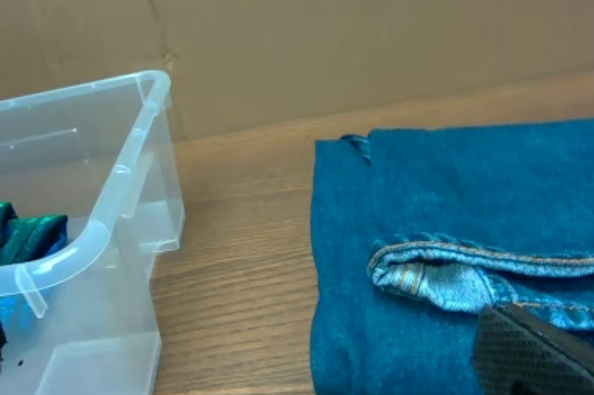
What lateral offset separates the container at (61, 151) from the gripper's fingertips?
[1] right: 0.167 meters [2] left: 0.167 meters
[2] left: 0.167 meters
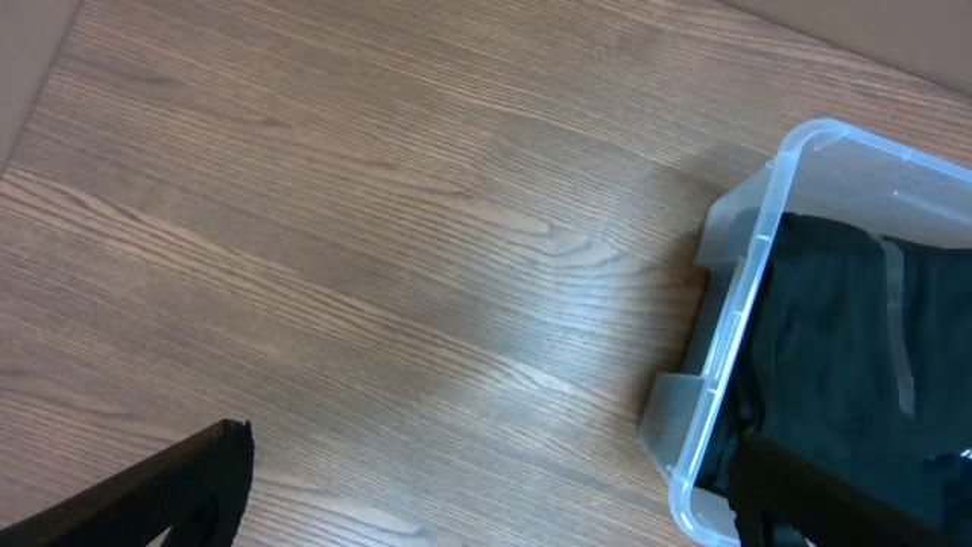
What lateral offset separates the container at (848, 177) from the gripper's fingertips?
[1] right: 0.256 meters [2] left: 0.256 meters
[1] right: 0.256 meters
